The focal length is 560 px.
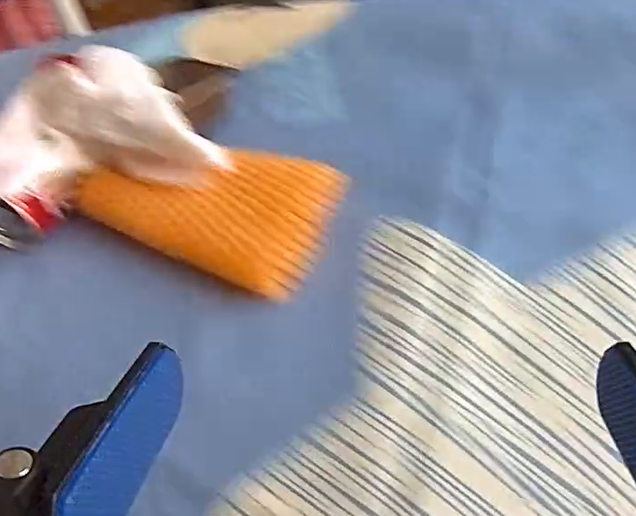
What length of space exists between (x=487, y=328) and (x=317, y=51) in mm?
196

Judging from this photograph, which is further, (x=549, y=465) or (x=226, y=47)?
(x=226, y=47)

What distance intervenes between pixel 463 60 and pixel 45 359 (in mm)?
263

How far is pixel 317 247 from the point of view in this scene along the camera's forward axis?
23.6 cm

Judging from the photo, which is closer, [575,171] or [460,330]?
[460,330]

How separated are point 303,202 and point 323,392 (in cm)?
8.0

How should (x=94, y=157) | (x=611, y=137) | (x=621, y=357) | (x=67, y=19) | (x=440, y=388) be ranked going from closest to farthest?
(x=621, y=357)
(x=440, y=388)
(x=611, y=137)
(x=94, y=157)
(x=67, y=19)

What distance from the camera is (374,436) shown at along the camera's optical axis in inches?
7.13

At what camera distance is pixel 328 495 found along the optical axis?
17.2cm

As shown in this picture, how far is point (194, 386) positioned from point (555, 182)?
175 mm

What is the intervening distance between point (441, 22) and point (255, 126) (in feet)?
0.40

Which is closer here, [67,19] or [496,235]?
[496,235]

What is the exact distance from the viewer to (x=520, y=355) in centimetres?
18.5

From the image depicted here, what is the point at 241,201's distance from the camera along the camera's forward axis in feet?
0.78

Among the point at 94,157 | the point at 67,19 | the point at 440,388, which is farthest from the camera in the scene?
the point at 67,19

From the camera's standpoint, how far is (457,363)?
0.622 ft

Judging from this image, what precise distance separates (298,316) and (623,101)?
19.2 centimetres

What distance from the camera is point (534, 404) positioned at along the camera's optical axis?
173 millimetres

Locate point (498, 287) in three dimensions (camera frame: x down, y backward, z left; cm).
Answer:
(1.2, -20.3, -6.8)

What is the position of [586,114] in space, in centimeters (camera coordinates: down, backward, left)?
(-6.9, -24.3, -13.1)

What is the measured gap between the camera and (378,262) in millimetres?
224

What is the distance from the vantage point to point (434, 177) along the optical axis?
0.24 metres

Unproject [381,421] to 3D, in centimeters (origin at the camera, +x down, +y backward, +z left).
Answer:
(5.6, -18.4, -2.1)
